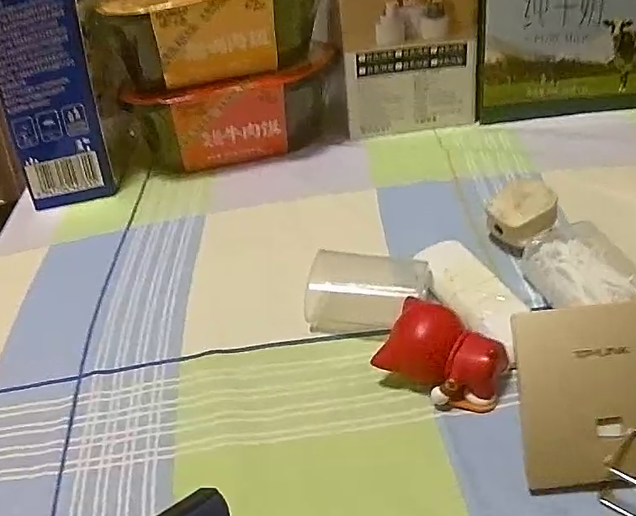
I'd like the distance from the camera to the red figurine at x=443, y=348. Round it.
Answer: 33 centimeters.
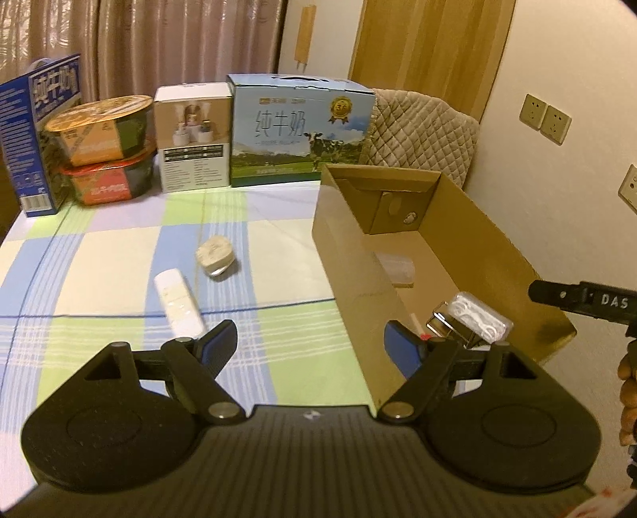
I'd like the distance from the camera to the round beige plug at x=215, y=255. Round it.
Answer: 37 centimeters.
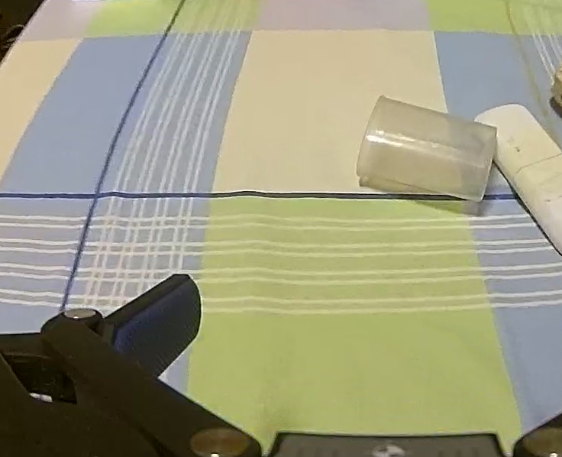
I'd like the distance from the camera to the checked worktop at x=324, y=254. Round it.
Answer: 30 centimeters.
